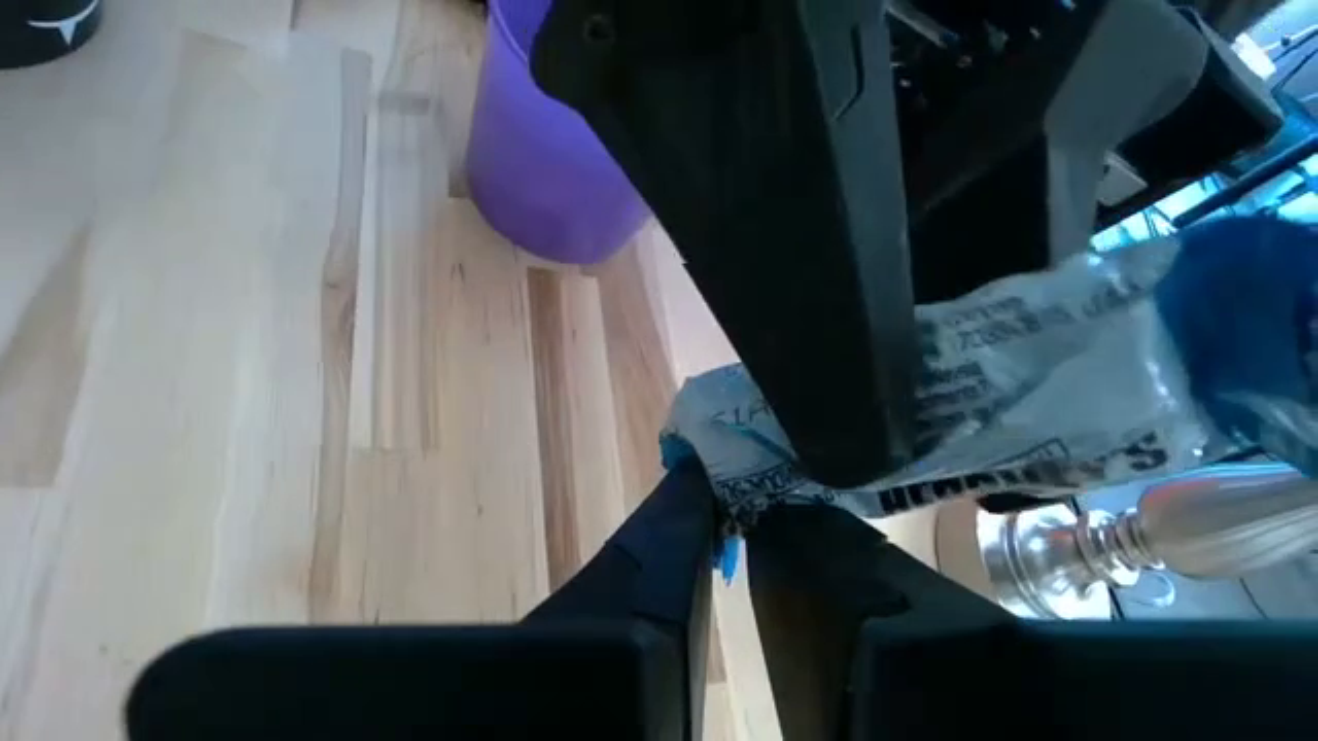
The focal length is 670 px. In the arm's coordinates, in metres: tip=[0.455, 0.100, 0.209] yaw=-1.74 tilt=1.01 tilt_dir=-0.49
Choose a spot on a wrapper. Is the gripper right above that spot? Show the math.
Wrapper: pixel (1028, 381)
Spot straight below the gripper: (460, 673)
Gap right in the image ≈ 0.016 m
Gap up in the image ≈ 0.001 m
Image right, in the arm's axes = (cos(yaw), sin(yaw)) = (cos(-1.74), sin(-1.74)) = (-0.168, -0.986)
Image up, in the arm's axes = (-sin(yaw), cos(yaw)) = (0.986, -0.168)
Move = gap right × image right + gap up × image up = 0.016 × (-0.168, -0.986) + 0.001 × (0.986, -0.168) = (-0.002, -0.016) m
Target = tip + move = (0.455, 0.100) + (-0.002, -0.016) = (0.453, 0.084) m
Length of the move = √((-0.002)² + (-0.016)²) = 0.016 m
Lined up (within 0.02 m)? 0.016 < 0.02, so yes
